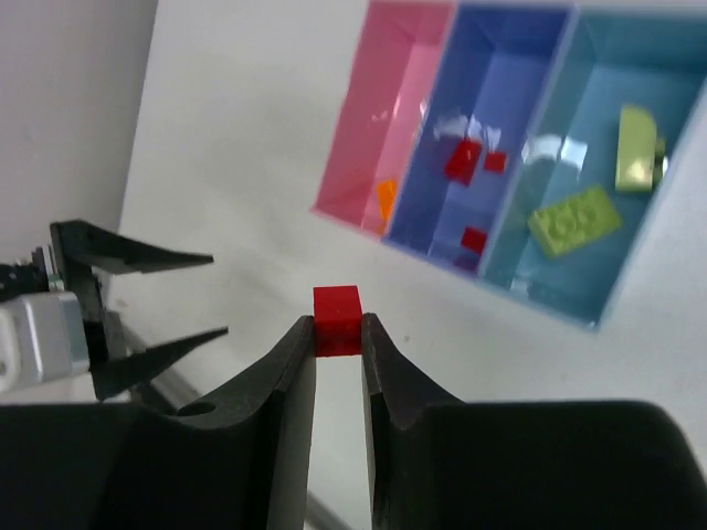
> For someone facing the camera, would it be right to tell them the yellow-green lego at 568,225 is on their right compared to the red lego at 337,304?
no
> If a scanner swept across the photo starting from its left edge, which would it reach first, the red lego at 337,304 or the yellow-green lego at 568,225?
the red lego
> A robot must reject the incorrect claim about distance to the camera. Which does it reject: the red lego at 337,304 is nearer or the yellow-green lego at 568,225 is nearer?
the yellow-green lego is nearer
